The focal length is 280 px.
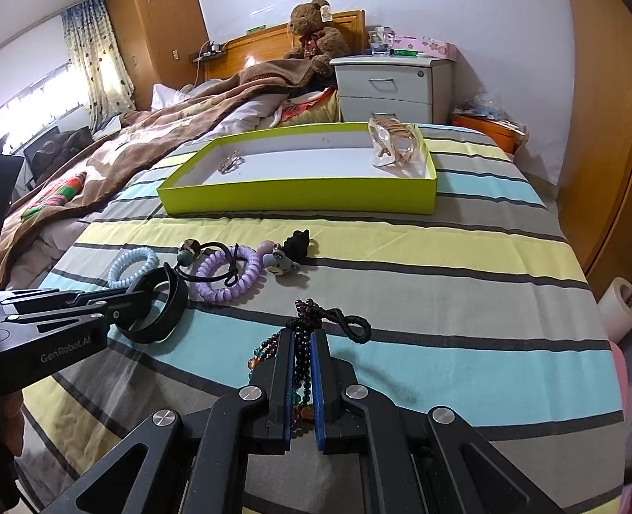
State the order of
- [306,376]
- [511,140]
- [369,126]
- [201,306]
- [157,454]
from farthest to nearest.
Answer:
[511,140] → [369,126] → [201,306] → [306,376] → [157,454]

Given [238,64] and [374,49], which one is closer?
[374,49]

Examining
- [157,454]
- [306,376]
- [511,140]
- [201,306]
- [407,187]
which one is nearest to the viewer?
[157,454]

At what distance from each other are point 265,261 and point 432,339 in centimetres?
11.5

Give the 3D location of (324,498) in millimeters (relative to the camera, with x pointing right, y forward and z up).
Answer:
(6, 87, -104)

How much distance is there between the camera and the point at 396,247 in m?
0.195

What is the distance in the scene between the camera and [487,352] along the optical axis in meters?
0.127

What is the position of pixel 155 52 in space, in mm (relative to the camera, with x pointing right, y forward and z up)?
(-1191, 1443, 1594)

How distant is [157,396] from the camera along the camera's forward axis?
13.0cm

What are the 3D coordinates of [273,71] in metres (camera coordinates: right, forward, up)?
(-0.171, 1.016, 0.810)

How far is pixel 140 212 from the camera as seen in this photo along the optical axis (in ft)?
0.997

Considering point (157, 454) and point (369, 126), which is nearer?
point (157, 454)

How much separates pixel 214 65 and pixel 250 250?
2281 mm

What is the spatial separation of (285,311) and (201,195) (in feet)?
0.509

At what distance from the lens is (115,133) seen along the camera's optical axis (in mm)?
1439

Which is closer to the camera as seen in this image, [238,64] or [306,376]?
[306,376]

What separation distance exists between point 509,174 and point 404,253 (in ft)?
0.657

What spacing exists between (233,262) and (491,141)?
393mm

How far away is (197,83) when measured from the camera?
1.826 meters

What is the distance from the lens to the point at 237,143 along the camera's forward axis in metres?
0.360

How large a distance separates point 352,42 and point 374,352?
4.800 ft

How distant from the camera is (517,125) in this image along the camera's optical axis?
3.035 feet

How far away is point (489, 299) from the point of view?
150 millimetres
